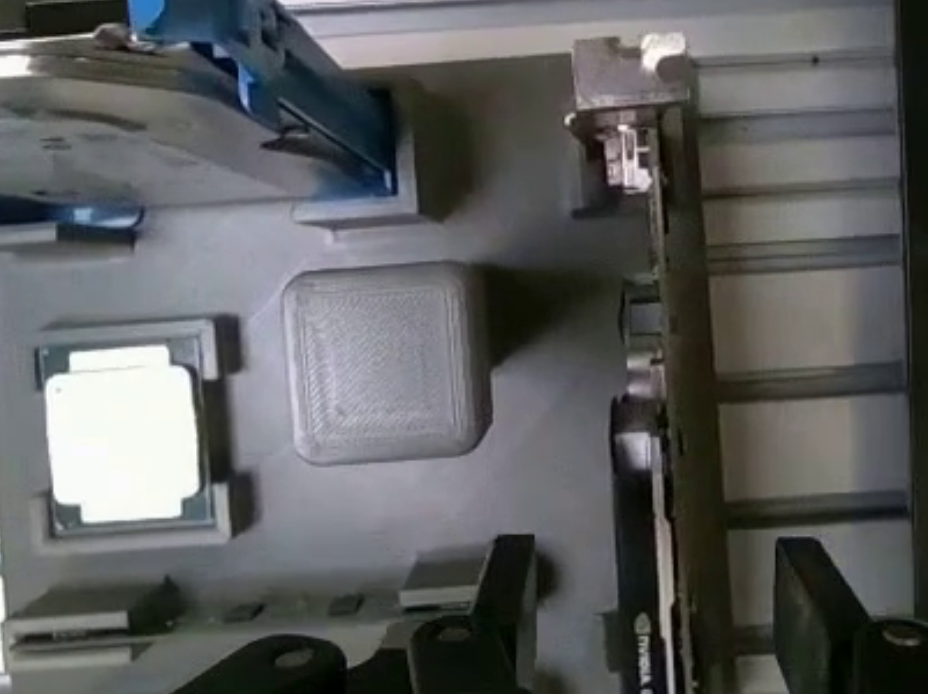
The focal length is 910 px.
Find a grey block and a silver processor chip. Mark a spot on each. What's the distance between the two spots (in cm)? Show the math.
Grey block: pixel (385, 364), depth ~ 13.2 cm
Silver processor chip: pixel (128, 433), depth ~ 25.5 cm
Offset in the image plane ~ 10.5 cm
Depth offset = 25.5 - 13.2 = 12.3 cm
Straight-line distance = sqrt(offset in the image plane**2 + depth offset**2) = sqrt(10.5**2 + 12.3**2) = 16.2 cm
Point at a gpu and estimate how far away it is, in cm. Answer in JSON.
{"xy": [642, 595], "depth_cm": 20.0}
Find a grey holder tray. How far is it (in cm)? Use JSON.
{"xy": [521, 200], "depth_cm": 27.2}
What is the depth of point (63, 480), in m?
0.255
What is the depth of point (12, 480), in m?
0.270
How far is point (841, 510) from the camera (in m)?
0.278
